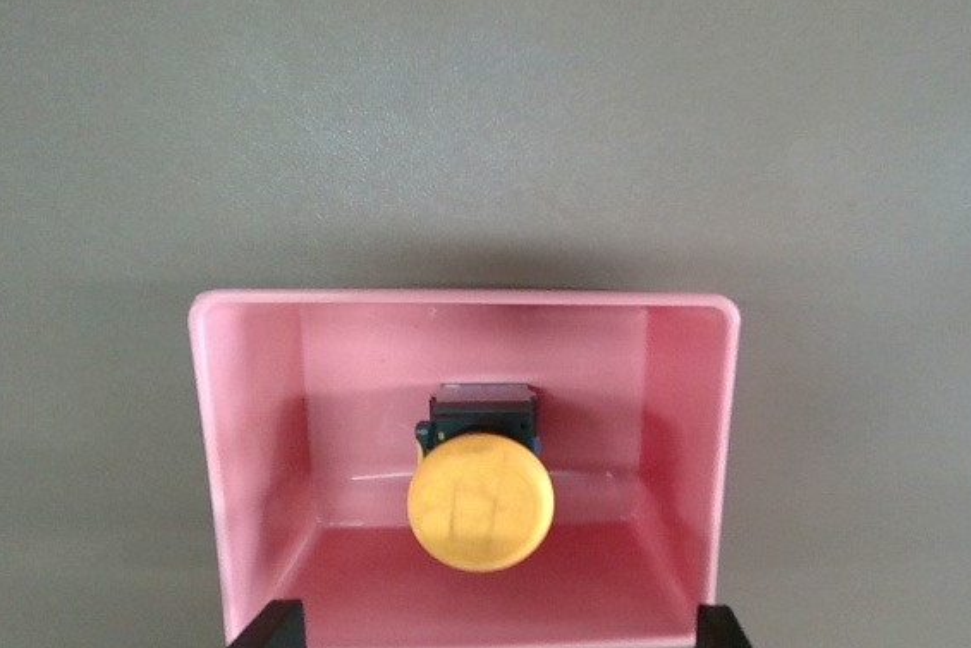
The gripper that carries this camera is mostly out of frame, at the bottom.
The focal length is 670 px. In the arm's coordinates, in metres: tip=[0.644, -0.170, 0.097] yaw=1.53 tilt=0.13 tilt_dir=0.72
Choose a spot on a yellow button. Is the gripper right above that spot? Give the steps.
Yellow button: pixel (480, 489)
Where the gripper would land: (497, 478)
Gap right in the image: about -0.006 m
Gap up in the image: about 0.029 m
Image right, in the arm's axes = (cos(yaw), sin(yaw)) = (cos(1.53), sin(1.53)) = (0.041, 0.999)
Image up, in the arm's axes = (-sin(yaw), cos(yaw)) = (-0.999, 0.041)
Move = gap right * image right + gap up * image up = -0.006 * (0.041, 0.999) + 0.029 * (-0.999, 0.041) = (-0.029, -0.005) m
Target = tip + move = (0.644, -0.170) + (-0.029, -0.005) = (0.615, -0.175) m
Length of the move = sqrt((-0.029)^2 + (-0.005)^2) = 0.029 m
Lined up (within 0.02 m)? 0.029 >= 0.02, so no
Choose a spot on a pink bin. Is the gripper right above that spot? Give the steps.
Pink bin: pixel (318, 380)
Where the gripper would land: (497, 478)
Gap right in the image: about -0.065 m
Gap up in the image: about 0.042 m
Image right, in the arm's axes = (cos(yaw), sin(yaw)) = (cos(1.53), sin(1.53)) = (0.041, 0.999)
Image up, in the arm's axes = (-sin(yaw), cos(yaw)) = (-0.999, 0.041)
Move = gap right * image right + gap up * image up = -0.065 * (0.041, 0.999) + 0.042 * (-0.999, 0.041) = (-0.045, -0.063) m
Target = tip + move = (0.644, -0.170) + (-0.045, -0.063) = (0.599, -0.233) m
Length of the move = sqrt((-0.045)^2 + (-0.063)^2) = 0.077 m
Lined up (within 0.02 m)? 0.077 >= 0.02, so no
